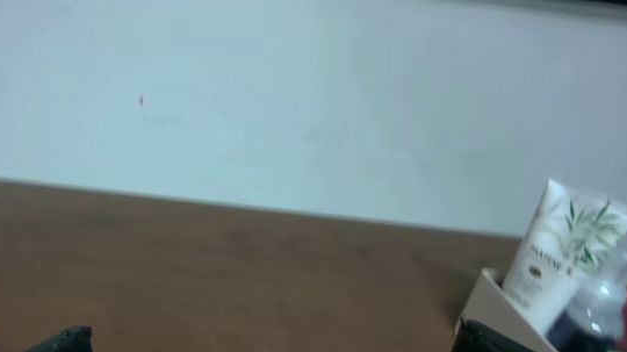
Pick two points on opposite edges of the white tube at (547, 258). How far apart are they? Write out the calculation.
True size ≈ 12.1 cm
Edge pixels: (514, 303), (597, 194)
Size in the image = √((597 − 514)² + (303 − 194)²) = 137 px
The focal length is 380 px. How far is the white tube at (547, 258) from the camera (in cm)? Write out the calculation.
Distance from the camera = focal length × true size / size in the image = 380 × 12.1 / 137 = 33.6 cm
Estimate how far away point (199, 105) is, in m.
0.592
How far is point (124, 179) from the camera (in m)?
0.659
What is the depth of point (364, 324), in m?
0.445
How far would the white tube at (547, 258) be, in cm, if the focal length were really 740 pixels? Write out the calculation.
Distance from the camera = focal length × true size / size in the image = 740 × 12.1 / 137 = 65.4 cm
